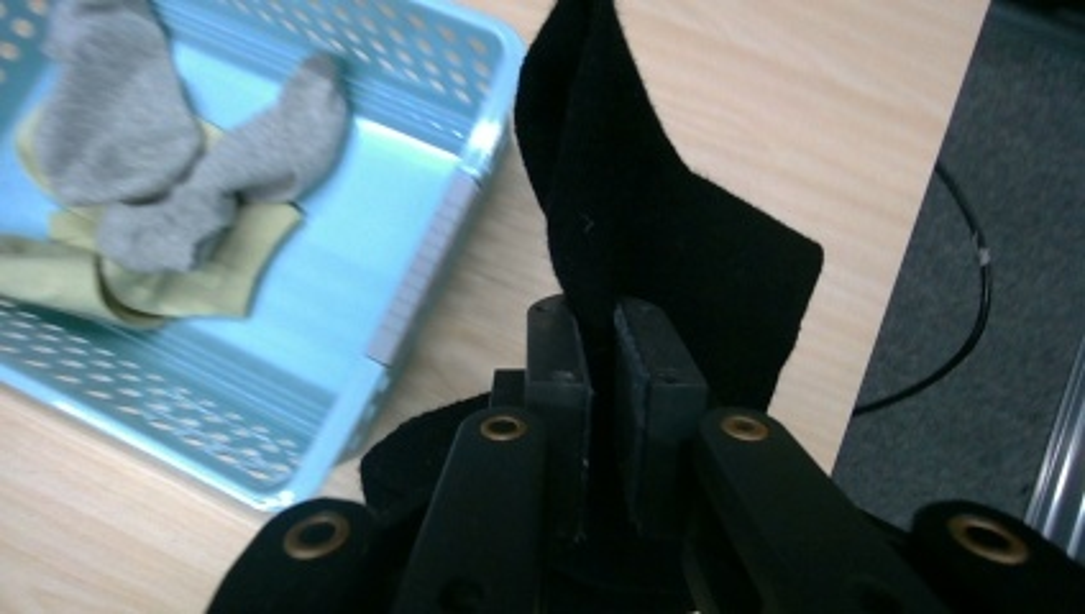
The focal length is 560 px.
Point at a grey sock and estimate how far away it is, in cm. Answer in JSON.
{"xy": [272, 157], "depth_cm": 29.0}
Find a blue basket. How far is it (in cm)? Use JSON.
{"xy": [241, 397], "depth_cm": 28.6}
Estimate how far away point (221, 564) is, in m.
0.277
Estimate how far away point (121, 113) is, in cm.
29.7
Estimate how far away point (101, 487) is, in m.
0.284
